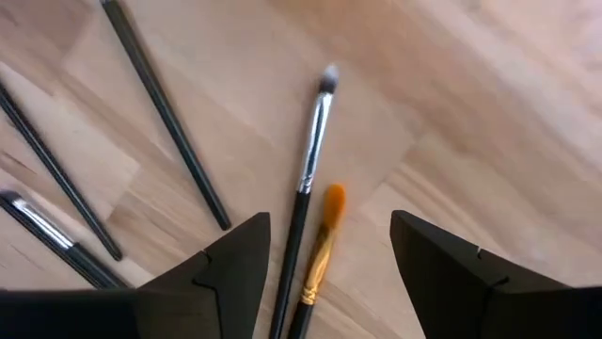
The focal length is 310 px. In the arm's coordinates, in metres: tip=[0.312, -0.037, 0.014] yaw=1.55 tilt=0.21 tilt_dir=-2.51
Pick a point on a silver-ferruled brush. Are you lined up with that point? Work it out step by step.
Silver-ferruled brush: pixel (313, 154)
Spot straight below the gripper: (338, 201)
Offset right in the image ~ -0.011 m
Offset up in the image ~ 0.020 m
Image right, in the arm's axes = (cos(yaw), sin(yaw)) = (cos(1.55), sin(1.55)) = (0.021, 1.000)
Image up, in the arm's axes = (-sin(yaw), cos(yaw)) = (-1.000, 0.021)
Move = offset right * image right + offset up * image up = -0.011 * (0.021, 1.000) + 0.020 * (-1.000, 0.021) = (-0.020, -0.011) m
Goal = tip + move = (0.312, -0.037) + (-0.020, -0.011) = (0.292, -0.048) m
Distance to move = sqrt((-0.020)**2 + (-0.011)**2) = 0.023 m
Lined up (within 0.02 m)? 0.023 >= 0.02, so no
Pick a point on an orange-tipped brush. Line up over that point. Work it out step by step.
Orange-tipped brush: pixel (327, 231)
Spot straight below the gripper: (338, 201)
Offset right in the image ~ -0.005 m
Offset up in the image ~ -0.014 m
Image right, in the arm's axes = (cos(yaw), sin(yaw)) = (cos(1.55), sin(1.55)) = (0.021, 1.000)
Image up, in the arm's axes = (-sin(yaw), cos(yaw)) = (-1.000, 0.021)
Move = offset right * image right + offset up * image up = -0.005 * (0.021, 1.000) + (-0.014) * (-1.000, 0.021) = (0.014, -0.005) m
Goal = tip + move = (0.312, -0.037) + (0.014, -0.005) = (0.326, -0.042) m
Distance to move = sqrt(0.014**2 + (-0.005)**2) = 0.015 m
Lined up before moving (within 0.02 m)? 0.015 < 0.02, so yes
